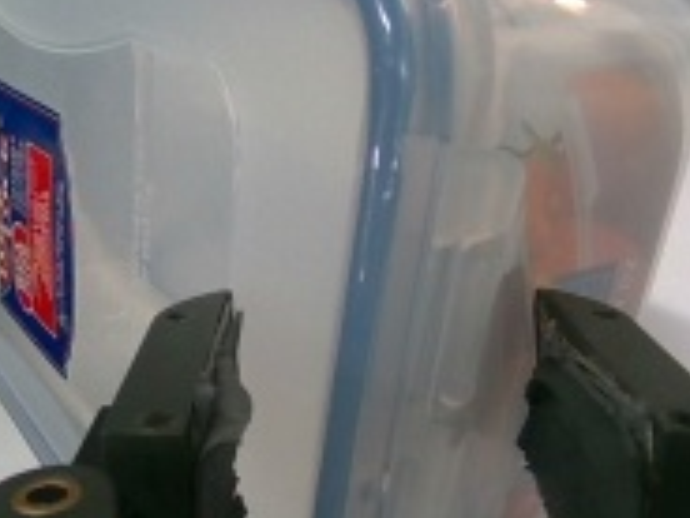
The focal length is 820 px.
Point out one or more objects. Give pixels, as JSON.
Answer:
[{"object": "box", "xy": [163, 106]}]

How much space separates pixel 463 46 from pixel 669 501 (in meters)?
0.048

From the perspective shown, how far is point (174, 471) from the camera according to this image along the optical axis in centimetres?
7.0

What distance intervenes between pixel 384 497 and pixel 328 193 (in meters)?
0.037

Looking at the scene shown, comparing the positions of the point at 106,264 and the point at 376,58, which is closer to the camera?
the point at 376,58

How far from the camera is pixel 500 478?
125 millimetres

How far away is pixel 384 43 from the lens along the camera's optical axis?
0.084m

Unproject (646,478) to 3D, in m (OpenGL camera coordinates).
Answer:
(0.028, -0.020, -0.074)

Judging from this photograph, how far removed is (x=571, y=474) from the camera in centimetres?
9.0

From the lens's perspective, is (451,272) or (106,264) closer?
(451,272)

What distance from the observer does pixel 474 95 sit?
0.278 ft

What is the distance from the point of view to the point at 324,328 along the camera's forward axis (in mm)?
94

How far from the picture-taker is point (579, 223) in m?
0.122

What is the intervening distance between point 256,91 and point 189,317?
3.1 centimetres

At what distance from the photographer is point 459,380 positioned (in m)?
0.098

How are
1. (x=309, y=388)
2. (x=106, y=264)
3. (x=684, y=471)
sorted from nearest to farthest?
1. (x=684, y=471)
2. (x=309, y=388)
3. (x=106, y=264)

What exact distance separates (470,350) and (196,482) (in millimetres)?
40

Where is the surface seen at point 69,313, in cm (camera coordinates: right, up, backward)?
(-6.7, -1.3, -19.6)
